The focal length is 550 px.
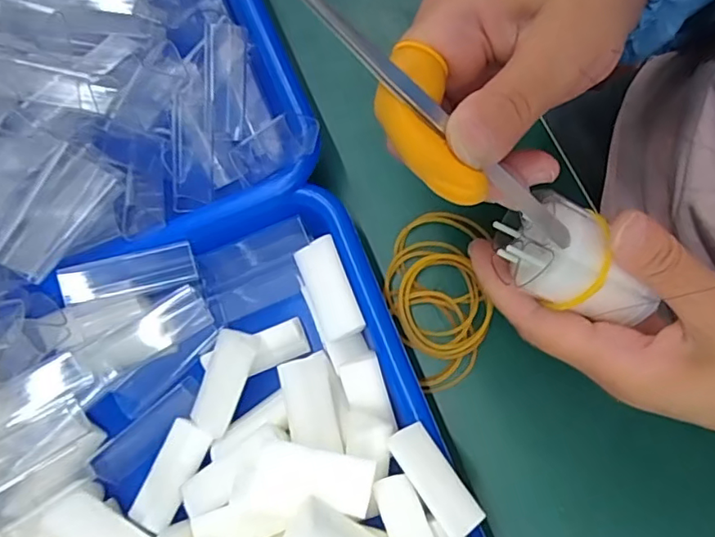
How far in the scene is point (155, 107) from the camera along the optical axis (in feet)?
0.938

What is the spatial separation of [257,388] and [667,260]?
7.53 inches

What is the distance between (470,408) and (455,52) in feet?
0.534

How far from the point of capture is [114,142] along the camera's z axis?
0.284m

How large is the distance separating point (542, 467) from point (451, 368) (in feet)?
0.206

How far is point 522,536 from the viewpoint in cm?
25.1

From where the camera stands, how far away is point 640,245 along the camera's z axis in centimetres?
18.7

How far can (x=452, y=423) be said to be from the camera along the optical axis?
0.260m

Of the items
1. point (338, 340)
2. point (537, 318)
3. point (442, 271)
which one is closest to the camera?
point (537, 318)

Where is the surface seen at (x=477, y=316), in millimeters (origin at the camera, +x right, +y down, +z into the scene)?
(60, 23, 269)

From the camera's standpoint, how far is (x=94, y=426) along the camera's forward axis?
11.17 inches

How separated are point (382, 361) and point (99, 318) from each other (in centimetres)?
13.7

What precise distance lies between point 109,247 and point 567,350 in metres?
0.205

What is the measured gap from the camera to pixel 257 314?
284 mm

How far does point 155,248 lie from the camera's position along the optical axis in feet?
0.887

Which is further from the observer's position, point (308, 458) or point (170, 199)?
point (170, 199)

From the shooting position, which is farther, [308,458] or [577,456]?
[577,456]

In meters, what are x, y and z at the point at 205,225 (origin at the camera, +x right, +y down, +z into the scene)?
(-0.069, -0.021, 0.274)

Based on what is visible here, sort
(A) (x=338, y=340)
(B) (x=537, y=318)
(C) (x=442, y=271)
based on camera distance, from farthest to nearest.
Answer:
(C) (x=442, y=271)
(A) (x=338, y=340)
(B) (x=537, y=318)

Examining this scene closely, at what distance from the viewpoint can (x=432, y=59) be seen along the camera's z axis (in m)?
0.176

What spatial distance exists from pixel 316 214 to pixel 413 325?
72 millimetres

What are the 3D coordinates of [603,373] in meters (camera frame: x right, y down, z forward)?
(0.092, 0.039, 0.197)

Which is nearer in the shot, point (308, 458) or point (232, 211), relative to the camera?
point (308, 458)
